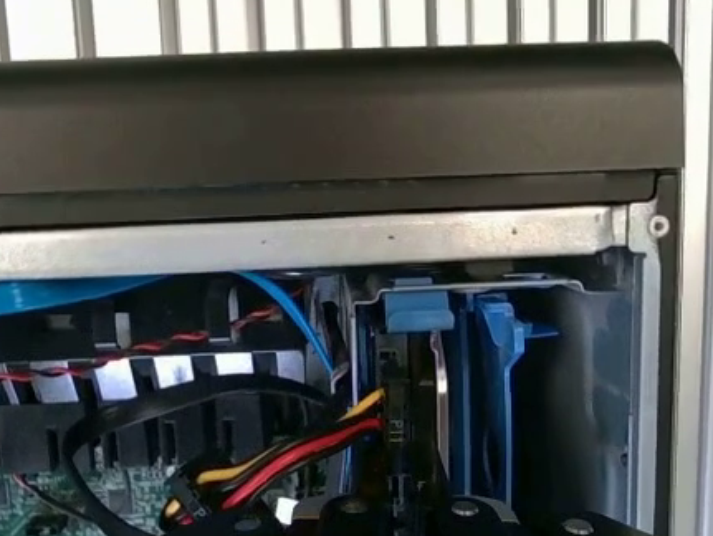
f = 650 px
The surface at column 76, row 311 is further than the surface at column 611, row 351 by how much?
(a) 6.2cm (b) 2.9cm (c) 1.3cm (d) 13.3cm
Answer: b
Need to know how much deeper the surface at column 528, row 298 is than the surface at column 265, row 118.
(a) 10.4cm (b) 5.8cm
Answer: b
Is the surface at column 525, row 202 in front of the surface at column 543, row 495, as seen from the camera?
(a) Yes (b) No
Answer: a
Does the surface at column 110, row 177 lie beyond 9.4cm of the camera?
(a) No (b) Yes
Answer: b
